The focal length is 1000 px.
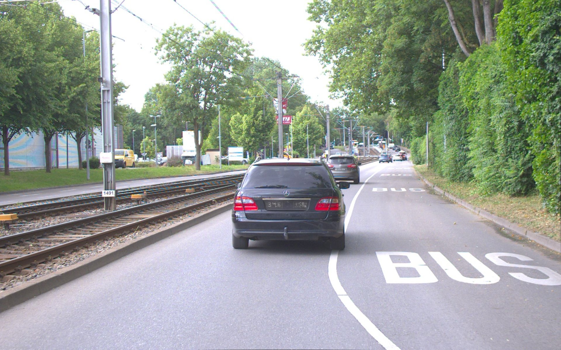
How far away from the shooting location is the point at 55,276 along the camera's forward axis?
11.5 meters

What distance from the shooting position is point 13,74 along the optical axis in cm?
5579

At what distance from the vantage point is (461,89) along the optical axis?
3976 centimetres

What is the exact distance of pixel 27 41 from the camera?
5573 centimetres

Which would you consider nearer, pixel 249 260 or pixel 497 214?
pixel 249 260

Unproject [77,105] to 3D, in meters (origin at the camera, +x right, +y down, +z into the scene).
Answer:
(-14.43, -4.74, 71.93)

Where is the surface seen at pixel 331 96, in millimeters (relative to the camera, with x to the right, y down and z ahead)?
(3965, -5598, 74630)

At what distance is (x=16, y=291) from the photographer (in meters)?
10.1

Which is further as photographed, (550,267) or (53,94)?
(53,94)

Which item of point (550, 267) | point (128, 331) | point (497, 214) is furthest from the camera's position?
point (497, 214)

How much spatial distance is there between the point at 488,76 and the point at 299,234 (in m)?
17.3

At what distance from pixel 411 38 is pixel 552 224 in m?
26.5

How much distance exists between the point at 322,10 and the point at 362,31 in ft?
23.3

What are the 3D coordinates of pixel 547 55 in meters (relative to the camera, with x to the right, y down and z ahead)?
(4.91, -2.11, 18.29)

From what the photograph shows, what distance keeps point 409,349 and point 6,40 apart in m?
50.2

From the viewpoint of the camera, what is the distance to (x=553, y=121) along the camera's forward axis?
19489mm

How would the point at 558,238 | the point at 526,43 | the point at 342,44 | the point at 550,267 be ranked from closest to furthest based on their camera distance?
1. the point at 550,267
2. the point at 558,238
3. the point at 526,43
4. the point at 342,44

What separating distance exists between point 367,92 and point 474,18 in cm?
1856

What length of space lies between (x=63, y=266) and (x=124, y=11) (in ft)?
52.6

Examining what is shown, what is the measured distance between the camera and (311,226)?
14.4m

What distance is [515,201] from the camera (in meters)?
26.3

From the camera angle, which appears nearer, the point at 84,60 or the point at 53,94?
the point at 53,94

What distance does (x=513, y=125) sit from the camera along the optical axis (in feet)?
89.3
